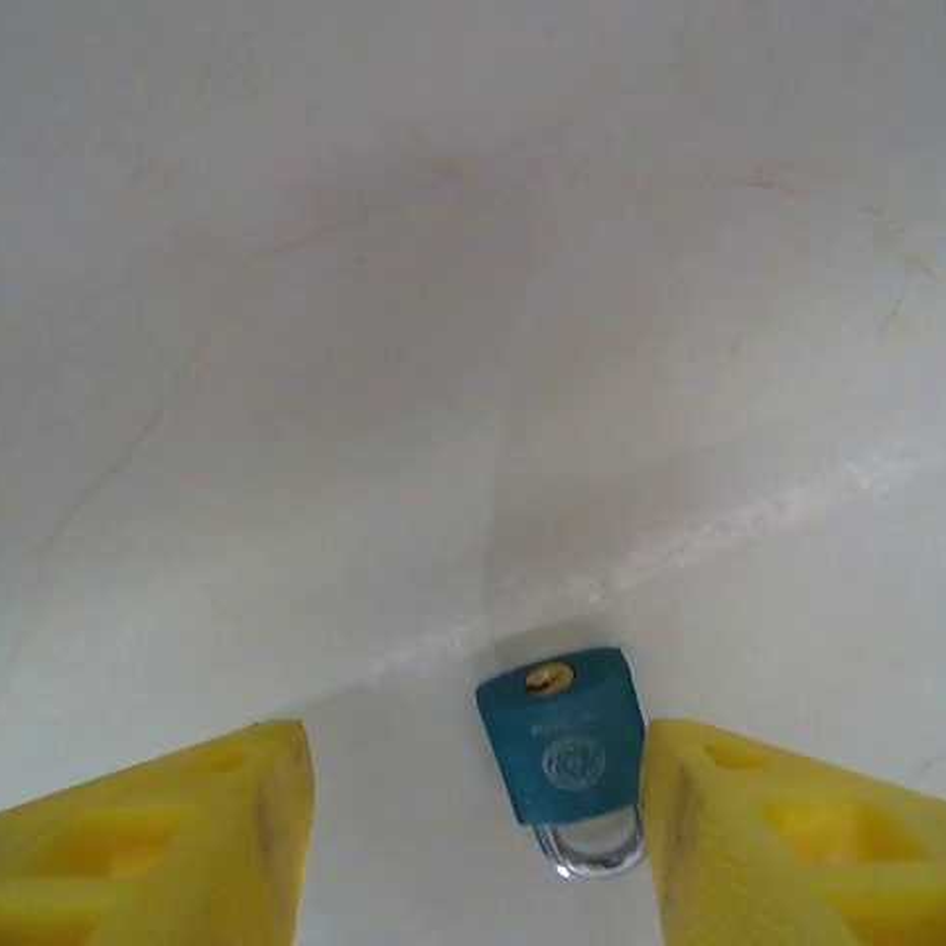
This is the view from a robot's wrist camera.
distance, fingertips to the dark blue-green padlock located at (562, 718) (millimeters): 30
